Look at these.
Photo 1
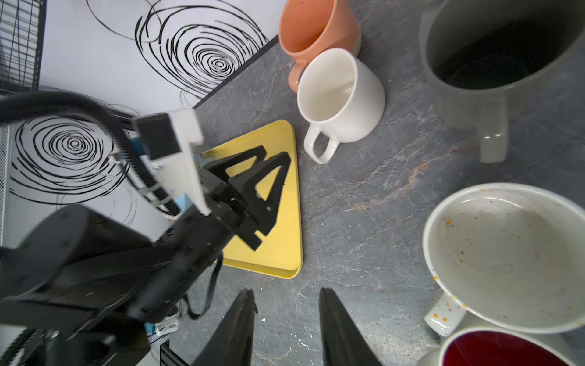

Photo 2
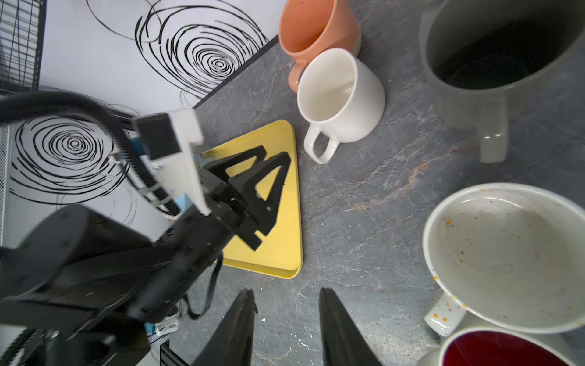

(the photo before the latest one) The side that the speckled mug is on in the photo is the right.
